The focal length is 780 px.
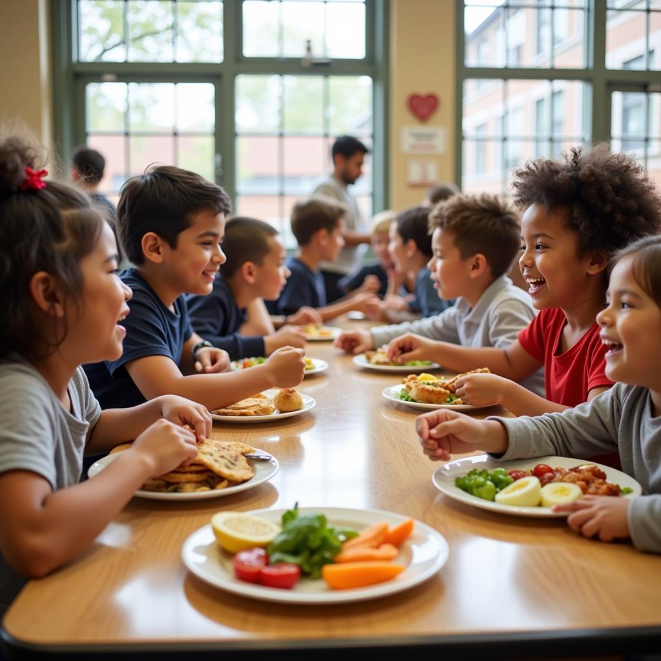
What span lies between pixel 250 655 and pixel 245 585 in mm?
116

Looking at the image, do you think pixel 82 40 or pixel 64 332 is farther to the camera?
pixel 82 40

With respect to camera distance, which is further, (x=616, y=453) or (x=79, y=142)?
(x=79, y=142)

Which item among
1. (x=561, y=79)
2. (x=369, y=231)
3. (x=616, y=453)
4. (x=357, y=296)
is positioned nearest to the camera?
(x=616, y=453)

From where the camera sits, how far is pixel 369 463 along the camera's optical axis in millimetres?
1382

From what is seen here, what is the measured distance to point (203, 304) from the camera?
282 cm

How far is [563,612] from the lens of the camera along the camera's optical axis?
0.82m

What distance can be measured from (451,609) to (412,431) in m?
0.80

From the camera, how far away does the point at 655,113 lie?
6.36 metres

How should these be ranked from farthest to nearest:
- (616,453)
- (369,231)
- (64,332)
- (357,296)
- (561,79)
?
(561,79) → (369,231) → (357,296) → (616,453) → (64,332)

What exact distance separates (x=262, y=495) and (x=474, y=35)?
18.0ft

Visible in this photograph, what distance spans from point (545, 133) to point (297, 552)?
5933 millimetres

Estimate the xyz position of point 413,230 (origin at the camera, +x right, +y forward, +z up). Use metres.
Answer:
(0.40, 3.78, 0.49)

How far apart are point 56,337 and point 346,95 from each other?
17.3 ft

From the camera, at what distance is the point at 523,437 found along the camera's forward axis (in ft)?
4.42

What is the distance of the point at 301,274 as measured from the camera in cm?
424

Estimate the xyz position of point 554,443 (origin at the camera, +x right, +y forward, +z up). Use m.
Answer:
(0.40, 1.38, -0.20)

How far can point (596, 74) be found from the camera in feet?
19.8

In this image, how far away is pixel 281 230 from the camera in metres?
6.17

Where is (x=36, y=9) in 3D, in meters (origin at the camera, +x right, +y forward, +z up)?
(-2.05, 5.40, 2.23)

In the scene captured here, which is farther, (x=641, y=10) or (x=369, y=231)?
(x=641, y=10)

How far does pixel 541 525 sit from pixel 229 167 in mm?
5138

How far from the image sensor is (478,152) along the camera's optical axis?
6223mm
